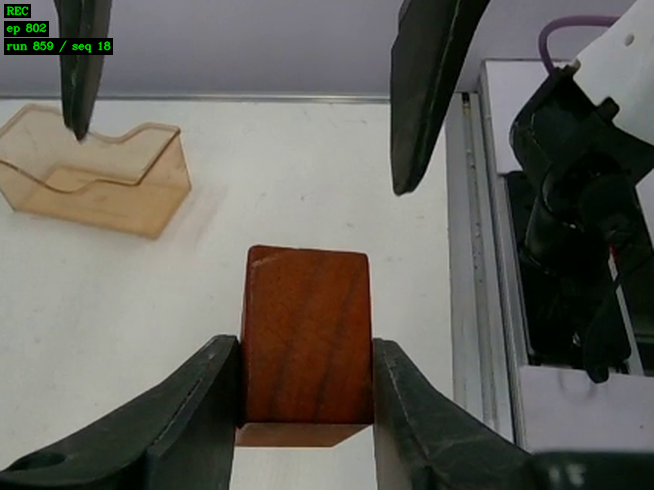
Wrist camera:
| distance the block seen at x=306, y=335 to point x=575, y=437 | 12.2 in |
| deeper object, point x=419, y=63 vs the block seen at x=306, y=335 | Point x=419, y=63 |
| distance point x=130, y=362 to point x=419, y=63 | 13.5 in |
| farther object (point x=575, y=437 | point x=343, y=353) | Point x=575, y=437 |
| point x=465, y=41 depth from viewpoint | 6.2 in |
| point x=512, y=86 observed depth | 25.6 in |
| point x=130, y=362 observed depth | 17.1 in |
